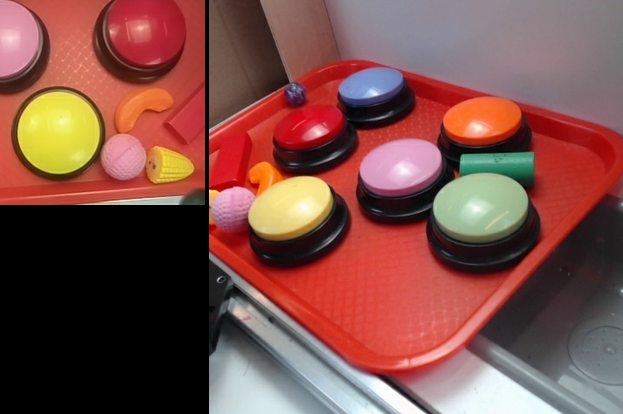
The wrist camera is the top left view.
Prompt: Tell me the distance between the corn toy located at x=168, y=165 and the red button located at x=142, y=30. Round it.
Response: Roughly 0.12 m in a straight line.

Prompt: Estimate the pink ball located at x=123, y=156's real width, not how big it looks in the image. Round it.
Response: It's about 0.04 m across.

